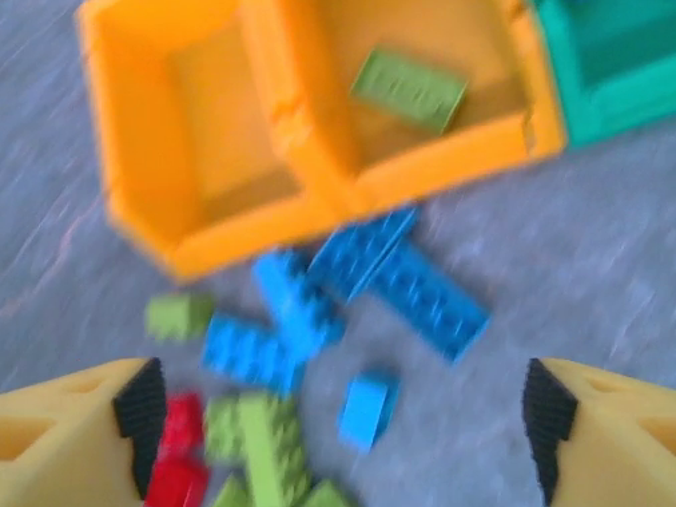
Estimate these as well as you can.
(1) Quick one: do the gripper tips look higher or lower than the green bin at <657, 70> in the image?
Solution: lower
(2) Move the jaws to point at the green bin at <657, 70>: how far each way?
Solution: right by 14.2 centimetres, up by 1.7 centimetres
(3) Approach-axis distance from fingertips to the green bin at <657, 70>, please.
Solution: about 16.4 centimetres
